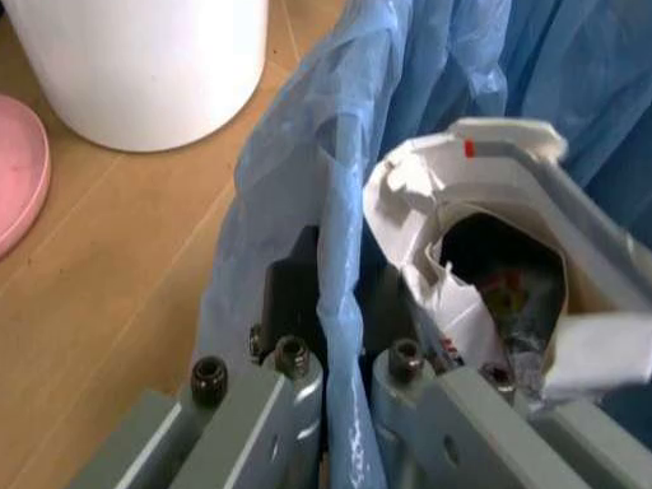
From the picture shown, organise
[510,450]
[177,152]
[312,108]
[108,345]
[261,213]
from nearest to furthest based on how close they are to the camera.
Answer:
[510,450], [312,108], [261,213], [108,345], [177,152]

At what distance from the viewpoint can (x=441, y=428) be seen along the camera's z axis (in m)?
0.079

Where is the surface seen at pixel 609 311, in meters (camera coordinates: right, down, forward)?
(0.079, 0.014, 0.123)

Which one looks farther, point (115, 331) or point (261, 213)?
point (115, 331)

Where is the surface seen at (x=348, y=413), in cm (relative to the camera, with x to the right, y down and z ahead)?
(0.5, 2.8, 9.1)

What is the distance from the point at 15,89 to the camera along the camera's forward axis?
566mm

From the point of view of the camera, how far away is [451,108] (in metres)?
0.172

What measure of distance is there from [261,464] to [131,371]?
422mm

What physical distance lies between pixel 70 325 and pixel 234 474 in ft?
1.553

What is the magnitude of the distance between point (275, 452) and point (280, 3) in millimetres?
740

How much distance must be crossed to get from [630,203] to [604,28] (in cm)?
6.1

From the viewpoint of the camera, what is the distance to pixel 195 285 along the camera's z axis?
49.0cm

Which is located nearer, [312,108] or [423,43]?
[312,108]

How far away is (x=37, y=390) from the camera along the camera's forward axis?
1.360 ft

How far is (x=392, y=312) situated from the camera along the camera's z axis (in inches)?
4.47

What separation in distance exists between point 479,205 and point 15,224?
52.5cm

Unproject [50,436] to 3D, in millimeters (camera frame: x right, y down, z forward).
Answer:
(-284, 148, 400)

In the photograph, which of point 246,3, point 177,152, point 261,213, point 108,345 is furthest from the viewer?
point 177,152

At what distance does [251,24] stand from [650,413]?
0.497 metres

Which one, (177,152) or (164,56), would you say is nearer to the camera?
(164,56)

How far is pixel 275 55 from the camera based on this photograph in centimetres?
67.2

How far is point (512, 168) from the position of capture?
14.6 cm

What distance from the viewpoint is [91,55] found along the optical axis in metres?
0.446
